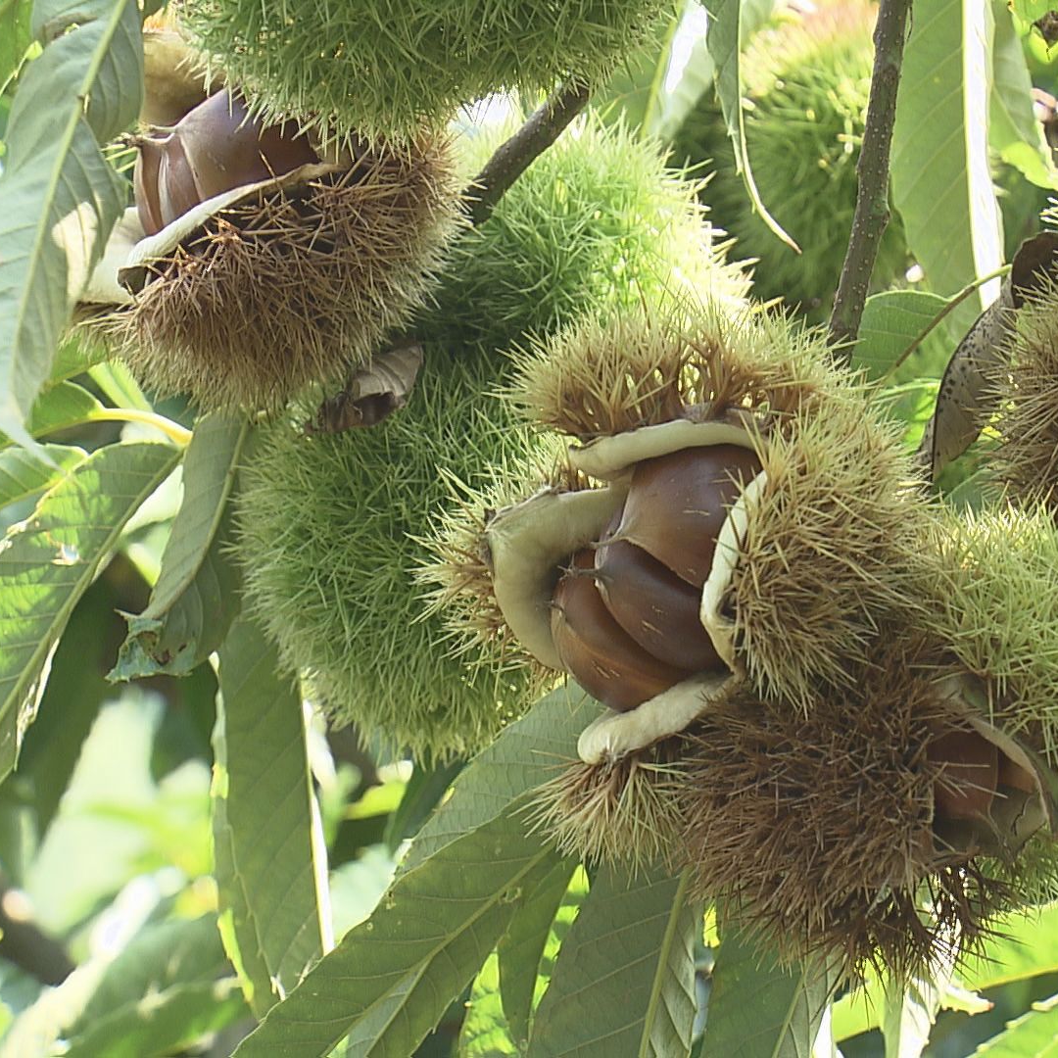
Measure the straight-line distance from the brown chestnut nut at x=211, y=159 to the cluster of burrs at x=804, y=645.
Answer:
12.3 cm.
